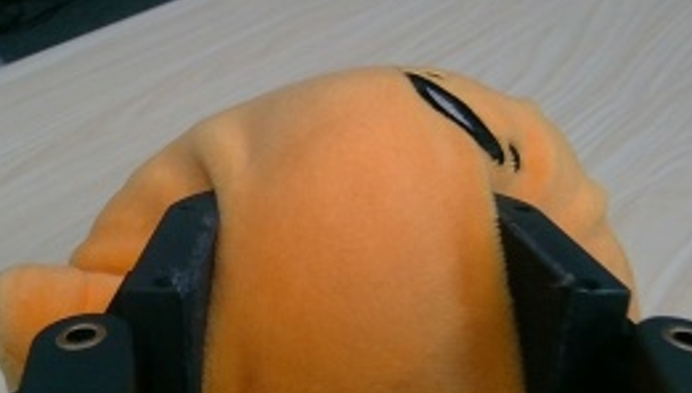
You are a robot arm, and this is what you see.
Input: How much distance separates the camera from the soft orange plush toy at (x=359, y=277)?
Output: 8.2 cm.
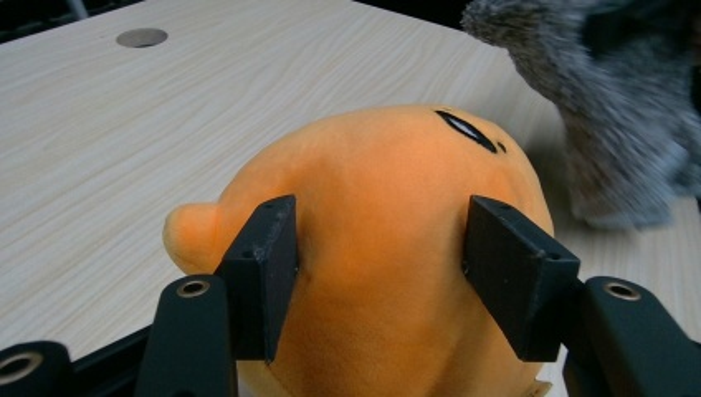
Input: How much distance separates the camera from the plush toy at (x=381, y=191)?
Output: 9.0 cm.
